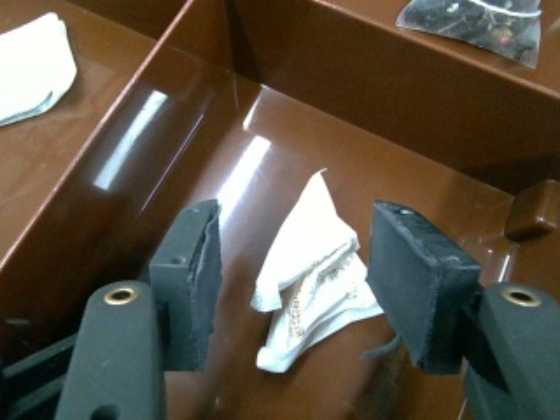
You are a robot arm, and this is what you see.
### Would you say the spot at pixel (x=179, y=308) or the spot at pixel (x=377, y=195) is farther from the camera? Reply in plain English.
Comparing how far the spot at pixel (x=179, y=308) and the spot at pixel (x=377, y=195) are from the camera, the farther is the spot at pixel (x=377, y=195).

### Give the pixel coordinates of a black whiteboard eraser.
I don't see the black whiteboard eraser anywhere in the frame.

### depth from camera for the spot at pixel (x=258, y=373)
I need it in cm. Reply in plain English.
The z-distance from the camera to the spot at pixel (x=258, y=373) is 12.1 cm.

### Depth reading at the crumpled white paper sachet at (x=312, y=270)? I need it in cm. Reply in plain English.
From the viewpoint of this photo, the crumpled white paper sachet at (x=312, y=270) is 10.6 cm away.

